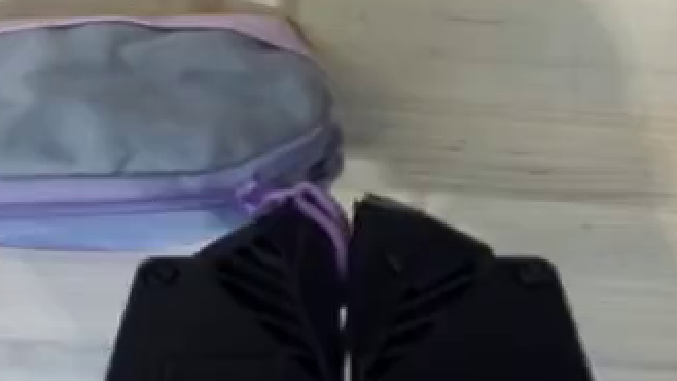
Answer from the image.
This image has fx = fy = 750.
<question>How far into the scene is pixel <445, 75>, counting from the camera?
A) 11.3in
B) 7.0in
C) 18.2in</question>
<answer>A</answer>
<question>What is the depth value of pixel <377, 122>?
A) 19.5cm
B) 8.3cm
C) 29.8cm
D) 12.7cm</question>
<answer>C</answer>
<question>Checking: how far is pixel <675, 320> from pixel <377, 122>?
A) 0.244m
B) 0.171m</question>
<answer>B</answer>
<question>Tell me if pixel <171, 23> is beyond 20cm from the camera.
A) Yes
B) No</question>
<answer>A</answer>
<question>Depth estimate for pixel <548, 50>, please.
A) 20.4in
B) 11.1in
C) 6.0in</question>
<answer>B</answer>
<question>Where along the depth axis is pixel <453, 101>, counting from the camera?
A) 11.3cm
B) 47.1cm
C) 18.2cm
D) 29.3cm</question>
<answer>D</answer>
